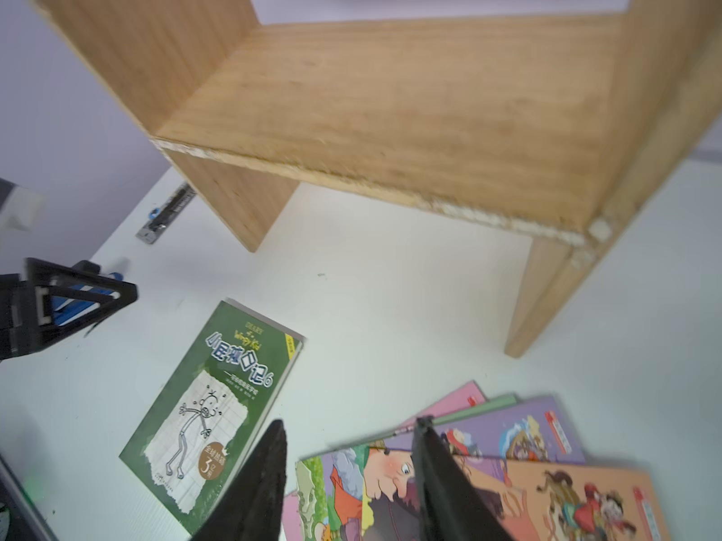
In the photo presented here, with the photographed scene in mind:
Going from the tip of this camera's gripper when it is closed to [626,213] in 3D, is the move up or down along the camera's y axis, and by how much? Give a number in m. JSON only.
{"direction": "up", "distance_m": 0.073}

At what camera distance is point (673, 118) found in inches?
4.22

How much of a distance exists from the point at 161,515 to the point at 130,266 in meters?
0.38

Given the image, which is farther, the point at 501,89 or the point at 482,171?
the point at 501,89

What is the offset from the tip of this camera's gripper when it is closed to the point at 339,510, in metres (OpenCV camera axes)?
(-0.017, 0.165, 0.197)

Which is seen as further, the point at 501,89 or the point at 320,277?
the point at 320,277

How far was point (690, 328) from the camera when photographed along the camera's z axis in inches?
12.37

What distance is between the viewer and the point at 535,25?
244mm

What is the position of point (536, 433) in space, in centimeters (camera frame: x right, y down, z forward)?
(16.1, 14.0, 29.3)

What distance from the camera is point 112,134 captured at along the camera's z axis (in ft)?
1.95

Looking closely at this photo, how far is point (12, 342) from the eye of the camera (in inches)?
8.16

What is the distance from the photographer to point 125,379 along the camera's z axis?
42.0 centimetres

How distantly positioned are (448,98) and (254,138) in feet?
0.52

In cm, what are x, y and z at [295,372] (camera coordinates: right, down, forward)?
(-8.2, 11.7, 37.6)

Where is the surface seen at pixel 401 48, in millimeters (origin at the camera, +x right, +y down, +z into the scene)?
(36, -185, 268)

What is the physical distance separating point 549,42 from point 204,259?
504 mm

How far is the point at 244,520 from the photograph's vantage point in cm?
6.1

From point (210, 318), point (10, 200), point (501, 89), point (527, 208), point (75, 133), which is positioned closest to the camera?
point (527, 208)

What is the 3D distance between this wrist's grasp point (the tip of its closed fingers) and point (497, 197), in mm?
147

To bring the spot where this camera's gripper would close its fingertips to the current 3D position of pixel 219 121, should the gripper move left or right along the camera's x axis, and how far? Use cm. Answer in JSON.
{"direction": "left", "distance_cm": 13.2}

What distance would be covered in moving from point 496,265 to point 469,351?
110mm

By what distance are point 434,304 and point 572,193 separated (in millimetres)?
225

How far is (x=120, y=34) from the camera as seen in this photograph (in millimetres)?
252

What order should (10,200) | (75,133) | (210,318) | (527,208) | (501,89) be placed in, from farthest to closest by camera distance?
(75,133)
(210,318)
(10,200)
(501,89)
(527,208)

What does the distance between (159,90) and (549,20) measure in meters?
0.35

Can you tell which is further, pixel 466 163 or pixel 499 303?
pixel 499 303

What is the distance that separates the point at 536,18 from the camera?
0.25 m
